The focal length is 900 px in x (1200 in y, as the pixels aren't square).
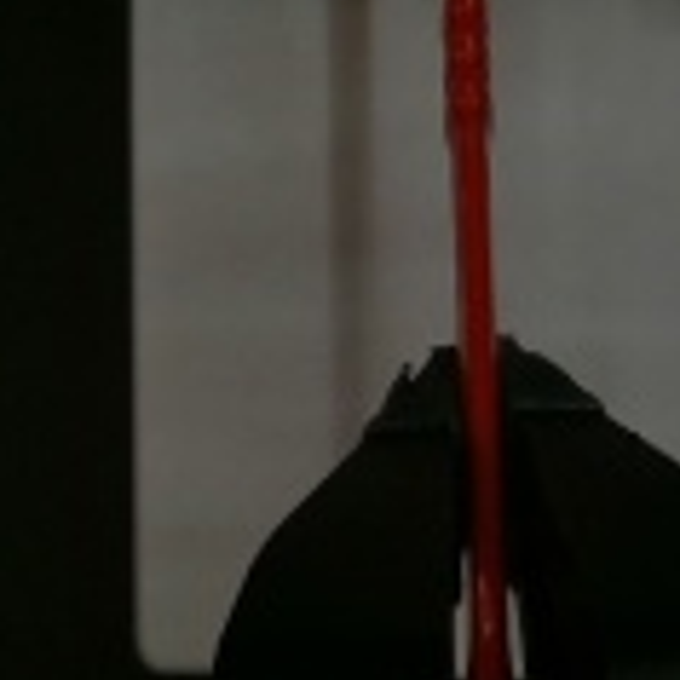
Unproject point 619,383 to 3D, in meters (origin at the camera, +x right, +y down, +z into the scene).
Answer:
(0.079, 0.009, 0.249)

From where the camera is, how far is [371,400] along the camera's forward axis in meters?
0.281

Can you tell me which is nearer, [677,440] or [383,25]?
[677,440]

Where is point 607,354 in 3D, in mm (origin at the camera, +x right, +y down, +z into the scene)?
(76, 3, 250)

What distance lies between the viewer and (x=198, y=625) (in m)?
0.306

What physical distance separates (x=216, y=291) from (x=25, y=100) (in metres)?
0.097

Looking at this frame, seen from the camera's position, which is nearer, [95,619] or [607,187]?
[607,187]

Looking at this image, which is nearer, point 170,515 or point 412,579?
point 412,579

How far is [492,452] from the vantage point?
0.361 ft

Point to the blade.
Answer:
(469,20)

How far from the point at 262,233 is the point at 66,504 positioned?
0.104 m

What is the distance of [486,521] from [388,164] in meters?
0.181

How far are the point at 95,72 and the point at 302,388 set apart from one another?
0.384 ft

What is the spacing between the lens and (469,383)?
113mm

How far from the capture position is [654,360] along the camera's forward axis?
24.5cm

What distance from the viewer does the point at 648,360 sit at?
9.67 inches

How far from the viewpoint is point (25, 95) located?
0.339 meters

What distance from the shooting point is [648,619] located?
7.3 centimetres
